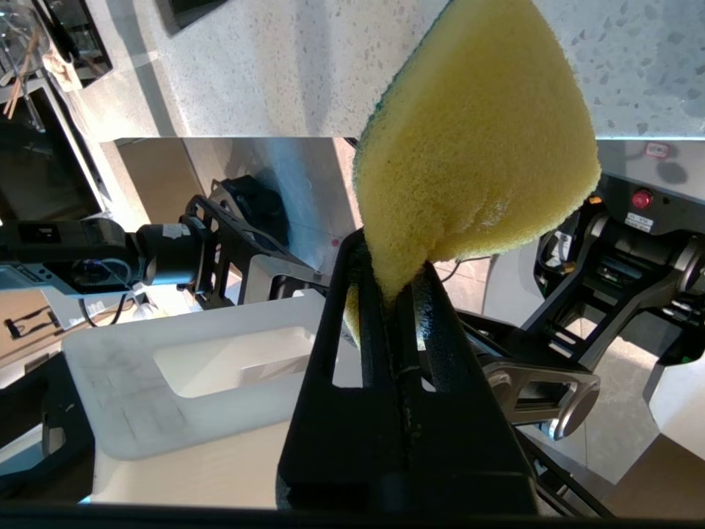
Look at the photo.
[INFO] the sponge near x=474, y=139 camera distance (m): 0.110
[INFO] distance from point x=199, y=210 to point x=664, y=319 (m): 0.934
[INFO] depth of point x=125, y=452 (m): 0.264
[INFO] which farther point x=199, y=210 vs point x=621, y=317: point x=621, y=317
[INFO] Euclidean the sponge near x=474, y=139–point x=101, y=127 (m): 1.132
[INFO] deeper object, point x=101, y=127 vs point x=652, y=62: point x=101, y=127
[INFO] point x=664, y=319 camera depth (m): 0.983
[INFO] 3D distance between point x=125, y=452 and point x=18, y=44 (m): 1.236
